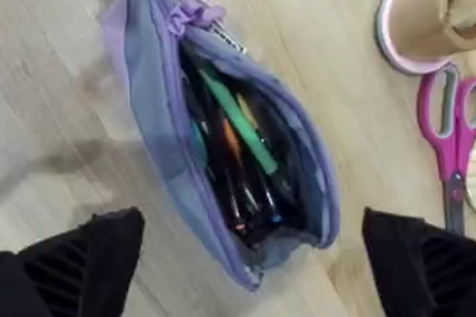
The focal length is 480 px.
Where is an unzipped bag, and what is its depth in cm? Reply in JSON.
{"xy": [217, 130], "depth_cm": 34.9}
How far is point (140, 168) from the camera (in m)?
0.366
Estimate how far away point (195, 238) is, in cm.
38.5
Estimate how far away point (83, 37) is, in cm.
34.3
